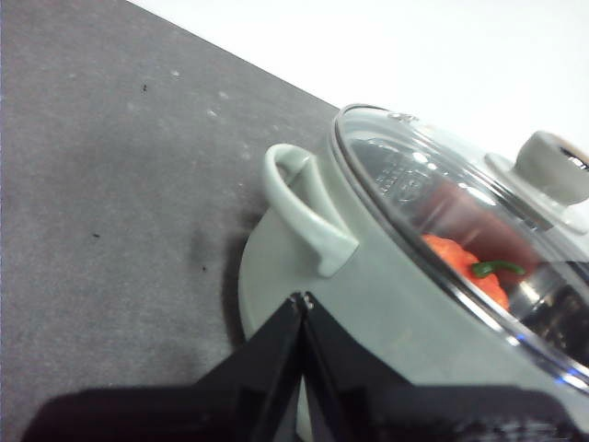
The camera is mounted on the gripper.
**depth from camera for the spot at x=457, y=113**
34.0 inches

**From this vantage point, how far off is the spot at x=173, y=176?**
14.6 inches

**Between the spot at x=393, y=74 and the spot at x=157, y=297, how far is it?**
26.4 inches

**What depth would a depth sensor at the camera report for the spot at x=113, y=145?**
14.2 inches

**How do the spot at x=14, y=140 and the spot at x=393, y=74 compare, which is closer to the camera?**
the spot at x=14, y=140

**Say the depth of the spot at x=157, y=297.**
10.5 inches

